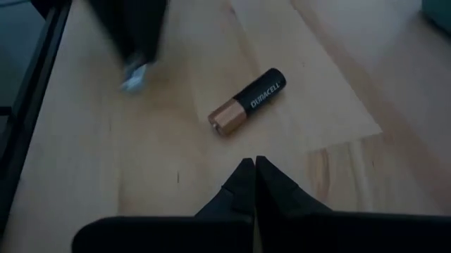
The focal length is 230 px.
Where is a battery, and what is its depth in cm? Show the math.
Location: (229, 116)
Edges: (214, 127), (283, 75)
Size in the image = sqrt((283 - 214)^2 + (127 - 75)^2) = 86 px
True size: about 4.8 cm
Distance from the camera = focal length * true size / size in the image = 230 * 4.8 / 86 = 12.8 cm
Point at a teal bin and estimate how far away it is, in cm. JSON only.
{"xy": [439, 17], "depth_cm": 14.4}
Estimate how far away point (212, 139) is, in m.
0.126
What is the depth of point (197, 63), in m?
0.160
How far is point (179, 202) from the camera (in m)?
0.109
